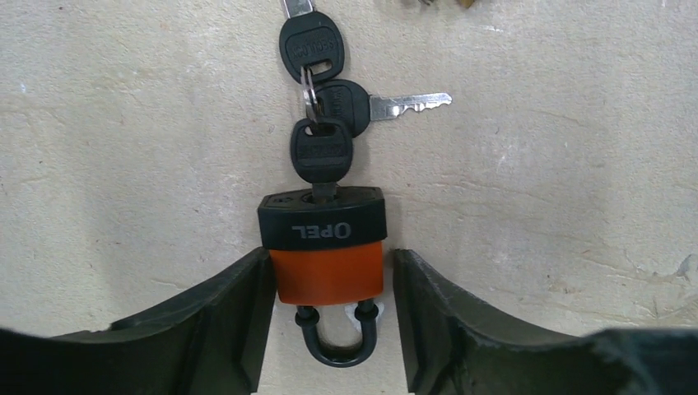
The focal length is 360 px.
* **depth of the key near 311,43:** 12.4 centimeters
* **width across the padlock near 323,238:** 4.1 centimeters
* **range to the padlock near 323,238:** 12.4 centimeters
